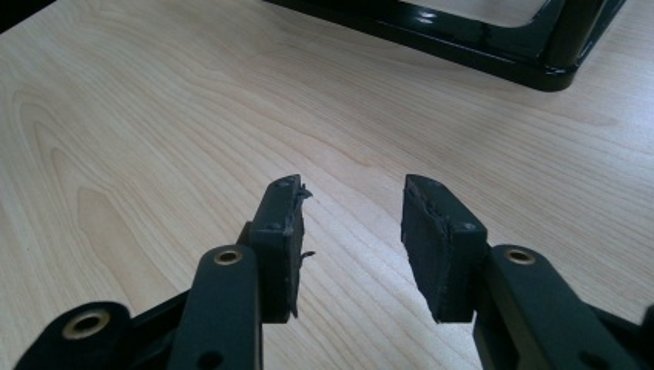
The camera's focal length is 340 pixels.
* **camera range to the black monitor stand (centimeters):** 18
